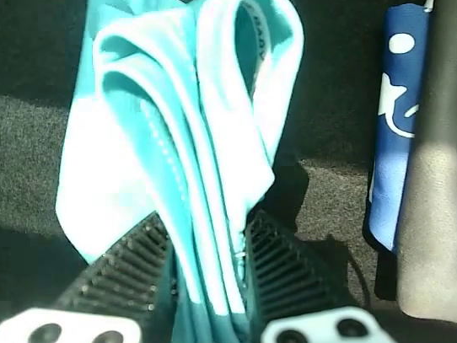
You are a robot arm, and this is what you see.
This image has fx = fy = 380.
Operator: Let me know the depth of the blue shirt. Give it in m. Roughly is fine.
Robot: 0.20 m.
Operator: What's the actual width across the blue shirt? Give it in m. Roughly is fine.
Robot: 0.02 m.
Operator: From the image, estimate how long the blue shirt really is. Give it in m. Roughly is fine.
Robot: 0.13 m.
